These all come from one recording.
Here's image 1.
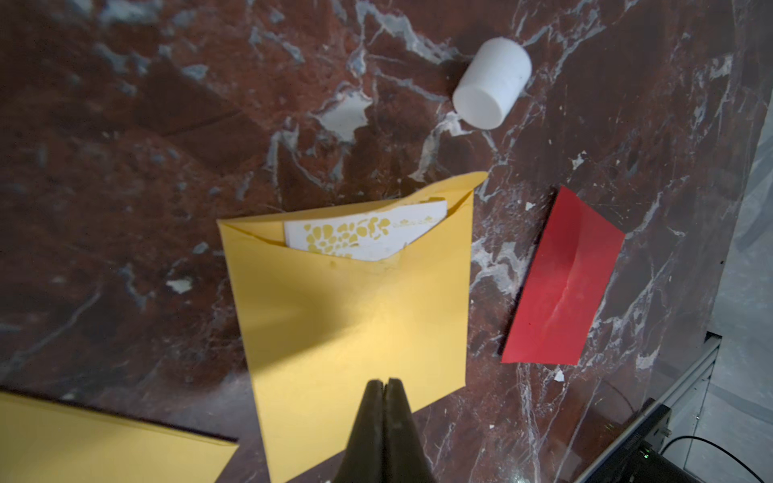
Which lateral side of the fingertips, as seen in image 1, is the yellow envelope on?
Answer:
Left
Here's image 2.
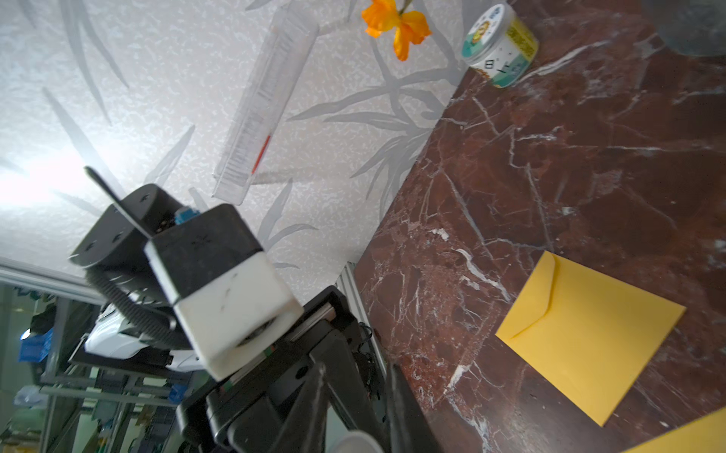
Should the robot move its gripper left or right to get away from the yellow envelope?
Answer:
Left
